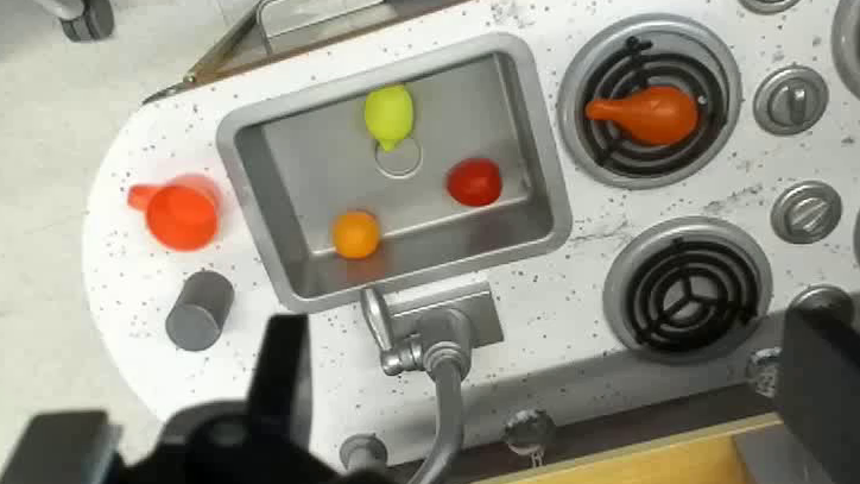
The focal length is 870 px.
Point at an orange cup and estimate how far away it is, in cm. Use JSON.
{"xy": [179, 203], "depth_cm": 65.2}
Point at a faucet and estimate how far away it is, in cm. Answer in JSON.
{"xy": [432, 352], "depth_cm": 66.7}
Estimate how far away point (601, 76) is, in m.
0.635
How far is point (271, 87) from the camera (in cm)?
66.0
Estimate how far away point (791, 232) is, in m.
0.692
